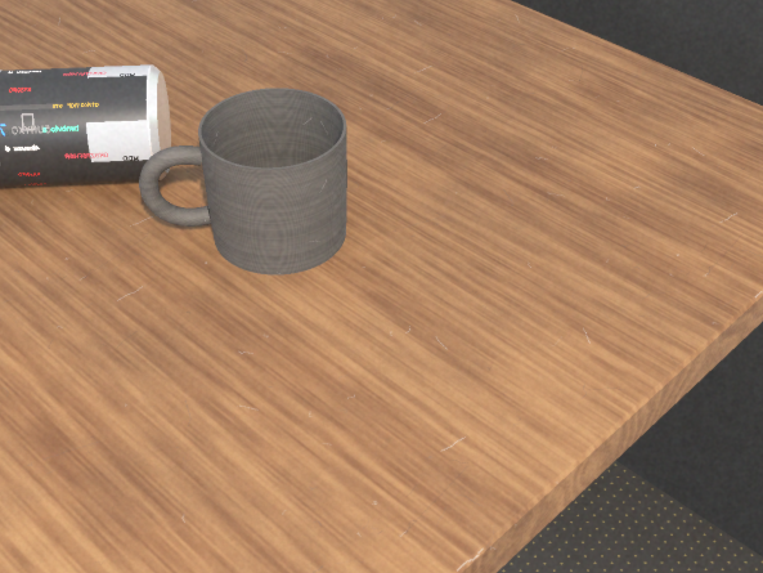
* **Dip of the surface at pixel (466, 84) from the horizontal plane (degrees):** 0°
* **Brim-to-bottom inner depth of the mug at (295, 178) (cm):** 6.4 cm
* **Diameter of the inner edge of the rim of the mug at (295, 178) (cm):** 7.3 cm
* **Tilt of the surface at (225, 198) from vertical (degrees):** 1°
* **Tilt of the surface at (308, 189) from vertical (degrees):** 1°
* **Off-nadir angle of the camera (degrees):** 49°
